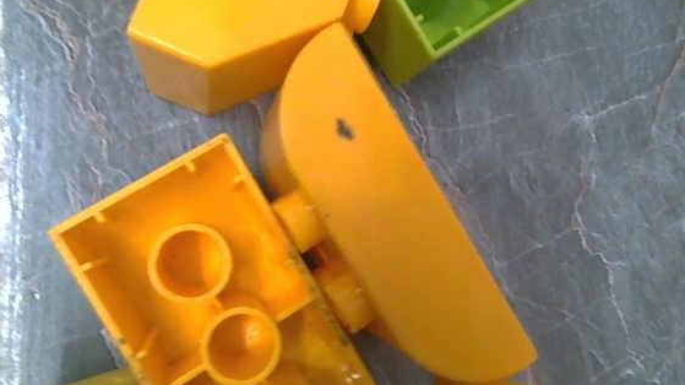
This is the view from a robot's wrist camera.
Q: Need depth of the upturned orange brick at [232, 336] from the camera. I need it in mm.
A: 77 millimeters.
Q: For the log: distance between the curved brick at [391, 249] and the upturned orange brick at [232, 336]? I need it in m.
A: 0.029 meters.
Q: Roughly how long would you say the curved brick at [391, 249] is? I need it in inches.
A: 2.1 inches.
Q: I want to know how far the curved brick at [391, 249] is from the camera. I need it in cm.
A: 7.0 centimeters.
